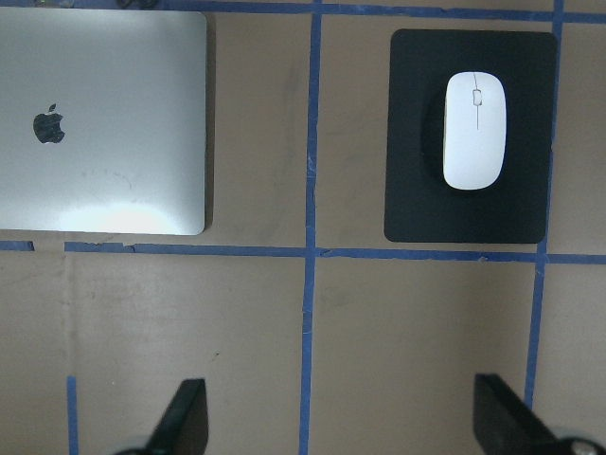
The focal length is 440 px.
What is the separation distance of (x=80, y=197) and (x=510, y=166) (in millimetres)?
429

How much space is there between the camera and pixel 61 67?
1.382 feet

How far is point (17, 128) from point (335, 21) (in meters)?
0.326

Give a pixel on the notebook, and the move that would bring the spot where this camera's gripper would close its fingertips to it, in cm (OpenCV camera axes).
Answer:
(114, 171), offset (-19.9, -11.3, 27.2)

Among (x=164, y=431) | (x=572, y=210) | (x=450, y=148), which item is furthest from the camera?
(x=572, y=210)

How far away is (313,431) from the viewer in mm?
470

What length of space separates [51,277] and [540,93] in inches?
20.72

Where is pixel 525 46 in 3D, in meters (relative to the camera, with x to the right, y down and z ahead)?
(0.216, -0.177, 0.429)

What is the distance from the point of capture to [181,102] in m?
0.427

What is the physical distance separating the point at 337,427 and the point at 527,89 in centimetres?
39.6

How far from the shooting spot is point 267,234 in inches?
17.63

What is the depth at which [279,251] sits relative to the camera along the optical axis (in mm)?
450

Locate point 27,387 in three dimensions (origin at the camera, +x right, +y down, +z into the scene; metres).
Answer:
(-0.294, 0.169, 0.465)

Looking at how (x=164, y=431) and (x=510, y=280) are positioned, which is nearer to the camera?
(x=164, y=431)

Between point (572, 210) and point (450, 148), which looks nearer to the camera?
point (450, 148)

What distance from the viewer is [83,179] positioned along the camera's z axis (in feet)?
1.421

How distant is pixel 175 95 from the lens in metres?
0.426

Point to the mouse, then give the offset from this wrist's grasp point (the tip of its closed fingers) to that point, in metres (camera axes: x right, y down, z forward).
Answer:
(473, 130), offset (0.146, -0.148, 0.250)

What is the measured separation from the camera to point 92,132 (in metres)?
0.428
